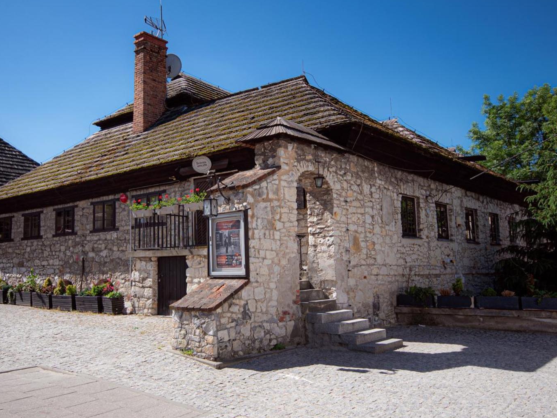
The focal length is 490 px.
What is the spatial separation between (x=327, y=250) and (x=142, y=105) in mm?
9519

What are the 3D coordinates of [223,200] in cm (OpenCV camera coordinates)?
(-102, -16, 898)

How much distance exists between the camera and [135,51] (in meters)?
16.7

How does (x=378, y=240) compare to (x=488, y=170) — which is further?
(x=488, y=170)

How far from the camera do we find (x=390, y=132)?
38.2 ft

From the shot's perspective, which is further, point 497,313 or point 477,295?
point 477,295

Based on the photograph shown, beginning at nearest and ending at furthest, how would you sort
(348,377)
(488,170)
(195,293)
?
(348,377) → (195,293) → (488,170)

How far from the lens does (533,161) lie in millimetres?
25990

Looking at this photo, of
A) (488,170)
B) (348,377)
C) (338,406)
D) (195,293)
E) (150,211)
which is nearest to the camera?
(338,406)

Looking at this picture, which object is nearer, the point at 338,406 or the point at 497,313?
the point at 338,406

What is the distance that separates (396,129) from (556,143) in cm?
504

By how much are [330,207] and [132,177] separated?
6279 millimetres

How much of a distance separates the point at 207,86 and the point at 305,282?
1128cm

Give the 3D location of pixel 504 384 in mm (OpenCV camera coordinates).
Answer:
(3074, 2387, 6915)

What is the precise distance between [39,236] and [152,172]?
655 cm

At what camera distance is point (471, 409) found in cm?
575

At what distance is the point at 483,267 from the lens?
16.8 m

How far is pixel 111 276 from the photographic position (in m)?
14.3

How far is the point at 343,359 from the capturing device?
8.39 meters

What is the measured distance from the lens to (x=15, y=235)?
18027 mm

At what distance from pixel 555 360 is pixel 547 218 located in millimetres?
6653

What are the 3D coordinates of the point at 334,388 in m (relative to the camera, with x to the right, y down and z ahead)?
(0.73, 2.37, 6.56)

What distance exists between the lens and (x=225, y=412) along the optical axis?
5.49 metres
